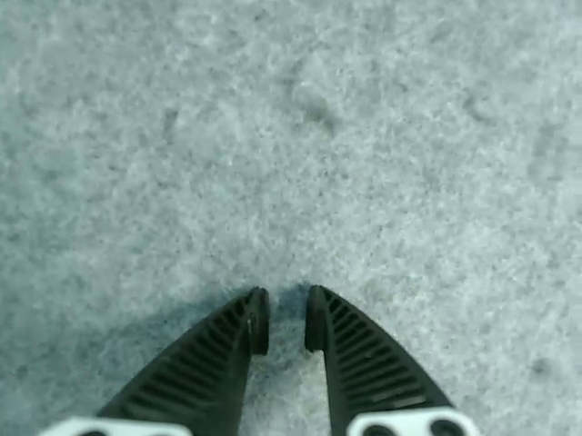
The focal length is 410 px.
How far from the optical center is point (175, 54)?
117 millimetres

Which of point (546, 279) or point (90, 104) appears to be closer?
point (90, 104)

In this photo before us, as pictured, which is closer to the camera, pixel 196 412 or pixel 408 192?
pixel 196 412

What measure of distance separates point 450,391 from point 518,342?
0.090 ft

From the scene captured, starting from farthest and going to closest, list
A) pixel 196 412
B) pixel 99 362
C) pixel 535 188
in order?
pixel 535 188, pixel 99 362, pixel 196 412

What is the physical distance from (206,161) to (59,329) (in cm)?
6.0

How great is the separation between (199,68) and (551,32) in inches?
4.54

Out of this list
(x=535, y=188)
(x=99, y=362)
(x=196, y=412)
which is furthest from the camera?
(x=535, y=188)

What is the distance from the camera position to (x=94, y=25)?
11.3 centimetres

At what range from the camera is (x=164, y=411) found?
76mm

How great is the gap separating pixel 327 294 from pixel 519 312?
6.7 centimetres

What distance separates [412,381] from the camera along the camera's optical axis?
0.085 m

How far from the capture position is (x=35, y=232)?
4.34 inches

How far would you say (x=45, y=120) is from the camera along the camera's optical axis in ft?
0.363

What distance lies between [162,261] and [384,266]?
0.065 m

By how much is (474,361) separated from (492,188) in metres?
0.055

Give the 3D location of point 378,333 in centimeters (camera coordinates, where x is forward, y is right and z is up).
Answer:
(9.8, 1.9, -2.7)

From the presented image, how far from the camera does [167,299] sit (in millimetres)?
116

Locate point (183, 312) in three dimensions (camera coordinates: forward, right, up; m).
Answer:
(0.116, -0.033, -0.027)

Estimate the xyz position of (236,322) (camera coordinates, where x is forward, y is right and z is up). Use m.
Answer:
(0.101, -0.015, -0.026)

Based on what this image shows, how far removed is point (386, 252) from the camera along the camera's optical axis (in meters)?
0.126

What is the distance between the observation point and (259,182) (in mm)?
120

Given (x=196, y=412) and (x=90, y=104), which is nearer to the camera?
(x=196, y=412)
